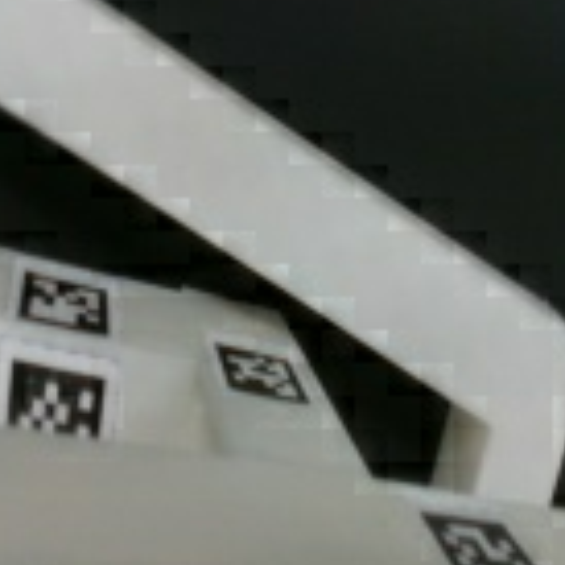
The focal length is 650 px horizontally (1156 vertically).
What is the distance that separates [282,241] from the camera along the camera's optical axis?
16.2 cm

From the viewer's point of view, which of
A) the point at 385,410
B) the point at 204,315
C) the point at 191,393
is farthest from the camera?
the point at 385,410

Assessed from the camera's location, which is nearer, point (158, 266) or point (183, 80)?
point (183, 80)

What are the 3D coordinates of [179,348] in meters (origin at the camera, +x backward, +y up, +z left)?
(-0.155, -0.009, 0.025)

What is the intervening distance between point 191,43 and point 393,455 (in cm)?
9.2

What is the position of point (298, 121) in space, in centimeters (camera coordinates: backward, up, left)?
(-18.9, 2.6, -0.5)

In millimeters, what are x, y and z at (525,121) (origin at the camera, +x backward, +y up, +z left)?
(-191, 26, -71)

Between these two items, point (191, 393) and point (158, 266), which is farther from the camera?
point (158, 266)

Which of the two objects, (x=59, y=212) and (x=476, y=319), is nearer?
(x=476, y=319)

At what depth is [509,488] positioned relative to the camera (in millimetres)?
172

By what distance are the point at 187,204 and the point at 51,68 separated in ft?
0.117

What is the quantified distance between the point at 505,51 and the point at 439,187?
0.028m

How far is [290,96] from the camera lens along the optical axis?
0.618 ft

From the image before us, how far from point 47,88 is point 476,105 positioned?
11.7 centimetres

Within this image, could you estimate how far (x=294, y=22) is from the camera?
186 mm

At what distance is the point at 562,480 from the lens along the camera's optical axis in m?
0.202

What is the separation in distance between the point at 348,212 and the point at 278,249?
18mm

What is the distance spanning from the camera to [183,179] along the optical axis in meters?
0.160

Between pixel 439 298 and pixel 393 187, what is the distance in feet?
0.110

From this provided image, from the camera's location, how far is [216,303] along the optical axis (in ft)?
0.607

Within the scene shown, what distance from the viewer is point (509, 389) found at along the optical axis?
16.8 centimetres

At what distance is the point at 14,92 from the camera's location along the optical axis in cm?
15.6

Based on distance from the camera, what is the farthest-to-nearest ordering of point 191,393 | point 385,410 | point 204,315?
point 385,410
point 204,315
point 191,393
